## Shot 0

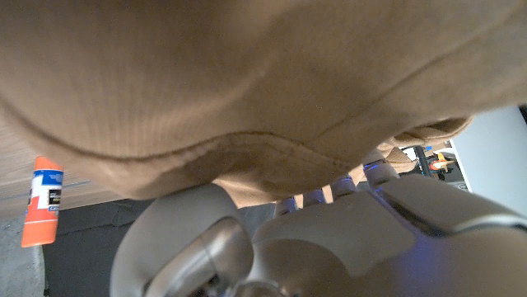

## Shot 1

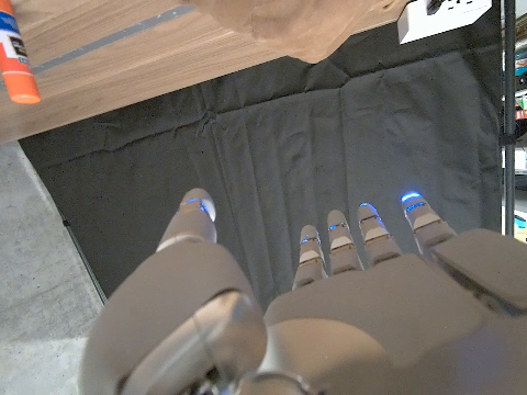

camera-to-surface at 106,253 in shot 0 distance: 734 mm.
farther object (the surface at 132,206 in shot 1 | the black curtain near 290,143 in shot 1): The surface at 132,206 in shot 1.
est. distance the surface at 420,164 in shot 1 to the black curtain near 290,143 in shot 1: 367 mm.
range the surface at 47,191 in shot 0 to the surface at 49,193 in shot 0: 3 mm.
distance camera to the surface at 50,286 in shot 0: 747 mm.
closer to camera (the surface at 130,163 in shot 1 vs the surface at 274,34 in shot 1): The surface at 274,34 in shot 1.
